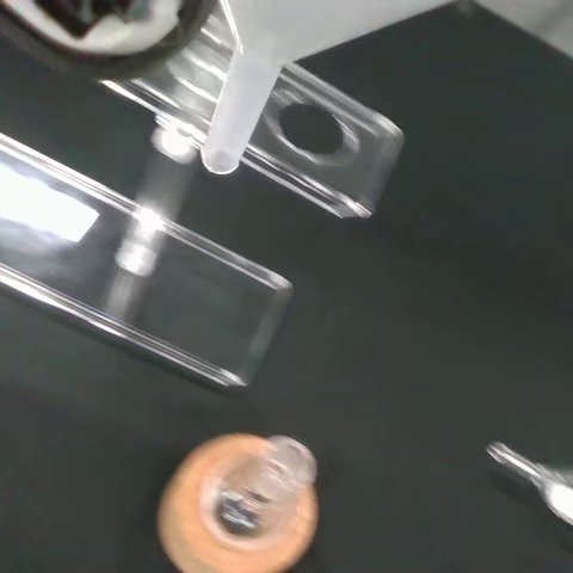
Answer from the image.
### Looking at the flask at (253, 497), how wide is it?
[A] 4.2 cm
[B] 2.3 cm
A

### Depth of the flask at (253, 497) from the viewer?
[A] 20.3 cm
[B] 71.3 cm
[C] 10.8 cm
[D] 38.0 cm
D

